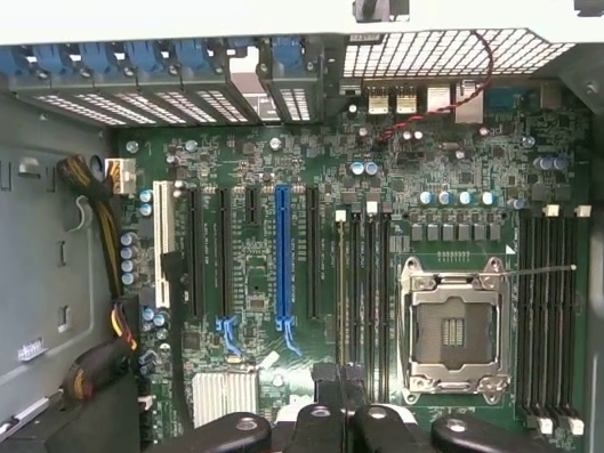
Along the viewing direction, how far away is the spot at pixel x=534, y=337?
301 mm

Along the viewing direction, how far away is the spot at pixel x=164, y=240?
303 mm

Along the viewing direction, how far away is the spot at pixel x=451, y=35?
203 mm

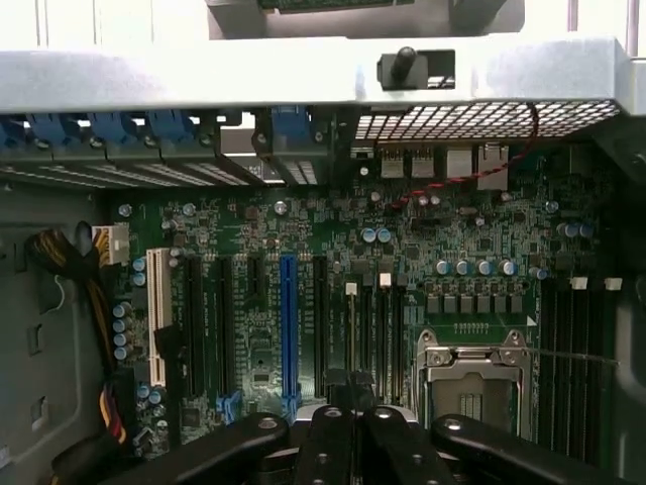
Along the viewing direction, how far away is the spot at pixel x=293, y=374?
254 mm

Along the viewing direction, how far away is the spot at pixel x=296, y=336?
255 mm

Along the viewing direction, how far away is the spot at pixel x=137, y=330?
260 mm

